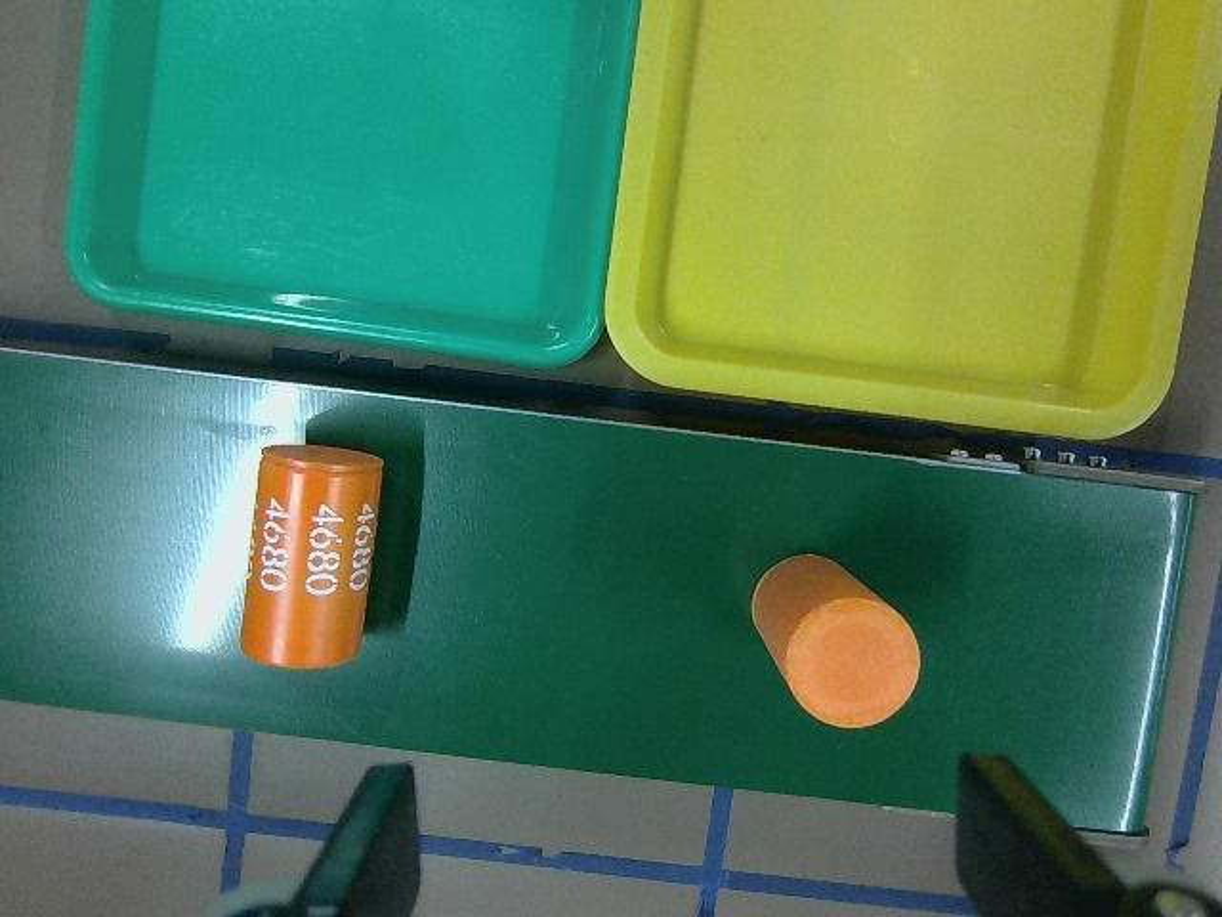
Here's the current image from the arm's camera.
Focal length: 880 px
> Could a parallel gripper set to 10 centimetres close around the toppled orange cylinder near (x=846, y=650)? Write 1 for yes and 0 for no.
1
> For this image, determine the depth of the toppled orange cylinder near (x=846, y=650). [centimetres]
About 30.5 centimetres
